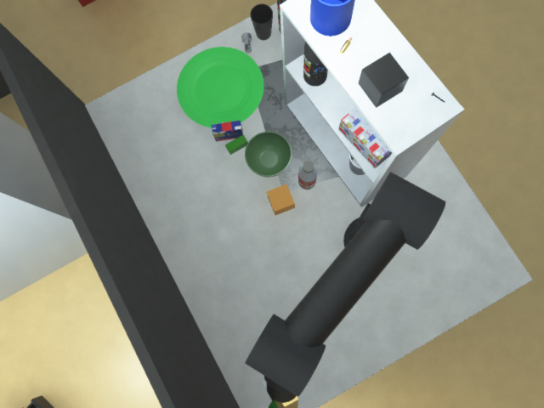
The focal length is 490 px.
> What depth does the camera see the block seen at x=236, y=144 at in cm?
145 cm
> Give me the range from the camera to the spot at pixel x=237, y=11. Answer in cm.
253 cm
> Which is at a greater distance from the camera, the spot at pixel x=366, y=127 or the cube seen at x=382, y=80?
The spot at pixel x=366, y=127
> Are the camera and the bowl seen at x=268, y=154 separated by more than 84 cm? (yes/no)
Yes
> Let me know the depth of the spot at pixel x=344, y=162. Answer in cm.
144 cm
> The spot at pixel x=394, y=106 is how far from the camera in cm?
95 cm
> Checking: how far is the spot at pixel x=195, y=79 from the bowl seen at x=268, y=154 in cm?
33 cm
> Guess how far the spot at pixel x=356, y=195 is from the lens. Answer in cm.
142 cm
